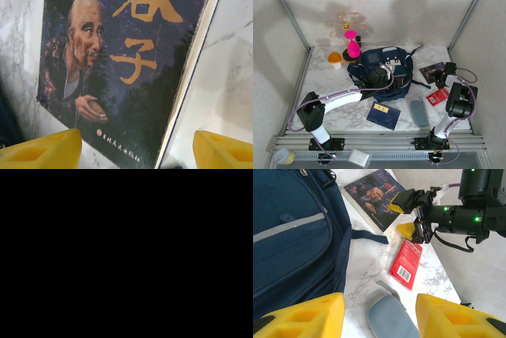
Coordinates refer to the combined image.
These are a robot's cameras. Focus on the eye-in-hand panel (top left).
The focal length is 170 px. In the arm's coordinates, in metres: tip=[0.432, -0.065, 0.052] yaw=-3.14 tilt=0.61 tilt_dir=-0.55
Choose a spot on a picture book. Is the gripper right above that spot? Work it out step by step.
Picture book: pixel (128, 55)
Spot straight below the gripper: (152, 125)
Offset right in the image ≈ -0.018 m
Offset up in the image ≈ 0.045 m
Image right, in the arm's axes = (cos(yaw), sin(yaw)) = (cos(-3.14), sin(-3.14)) = (-1.000, -0.002)
Image up, in the arm's axes = (-sin(yaw), cos(yaw)) = (0.002, -1.000)
Move = offset right × image right + offset up × image up = -0.018 × (-1.000, -0.002) + 0.045 × (0.002, -1.000) = (0.018, -0.045) m
Target = tip + move = (0.432, -0.065) + (0.018, -0.045) = (0.450, -0.110) m
Length of the move = √(0.018² + (-0.045)²) = 0.048 m
Lined up (within 0.02 m)? 0.048 ≥ 0.02, so no
